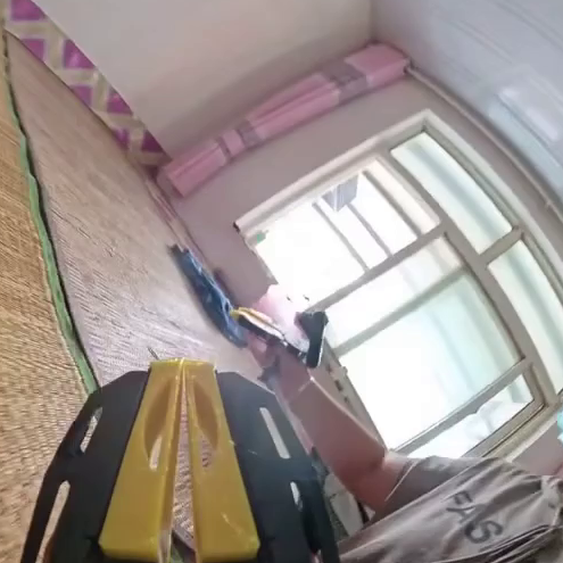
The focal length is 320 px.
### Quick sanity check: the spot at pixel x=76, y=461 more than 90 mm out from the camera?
no

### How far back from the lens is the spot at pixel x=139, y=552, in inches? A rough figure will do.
It's about 2 in away.

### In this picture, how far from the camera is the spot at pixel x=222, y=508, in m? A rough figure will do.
Somewhere near 0.06 m.

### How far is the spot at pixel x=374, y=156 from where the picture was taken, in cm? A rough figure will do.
I'd say 354 cm.

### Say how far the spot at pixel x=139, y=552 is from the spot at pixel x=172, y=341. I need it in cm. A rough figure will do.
87 cm

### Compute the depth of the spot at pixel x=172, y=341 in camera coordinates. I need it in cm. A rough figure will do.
Around 86 cm.

